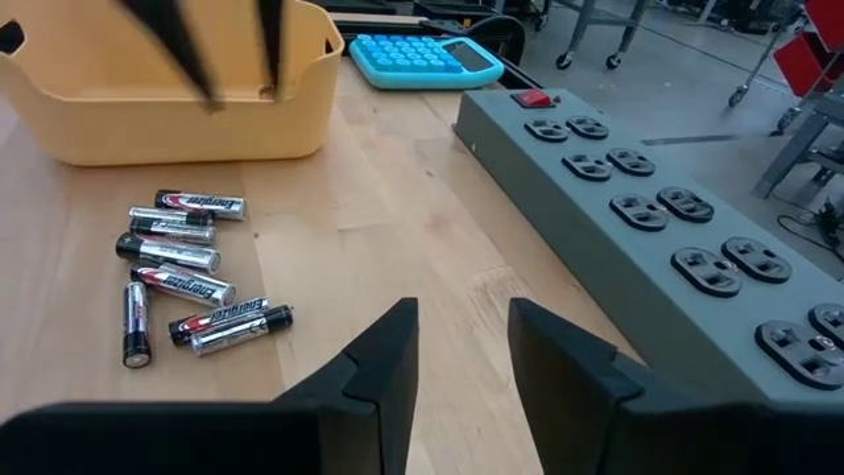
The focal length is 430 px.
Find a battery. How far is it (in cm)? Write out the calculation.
Pixel: (168, 277)
Endpoints: (132, 267), (233, 298)
Size in pixels = sqrt((233 - 132)**2 + (298 - 267)**2) = 106 px
Physical size ~ 5.1 cm
Depth = focal length * physical size / size in pixels = 430 * 5.1 / 106 = 20.7 cm
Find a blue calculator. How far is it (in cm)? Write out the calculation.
Pixel: (402, 61)
Endpoints: (354, 61), (502, 65)
Size in pixels = sqrt((502 - 354)**2 + (65 - 61)**2) = 148 px
Physical size ~ 15.8 cm
Depth = focal length * physical size / size in pixels = 430 * 15.8 / 148 = 45.9 cm
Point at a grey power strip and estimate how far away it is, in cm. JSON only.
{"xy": [695, 330], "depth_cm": 18.8}
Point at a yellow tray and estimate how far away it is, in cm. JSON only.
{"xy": [86, 66], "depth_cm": 32.5}
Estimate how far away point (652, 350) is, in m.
0.21
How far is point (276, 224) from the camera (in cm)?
25.7
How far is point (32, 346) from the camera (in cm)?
17.8
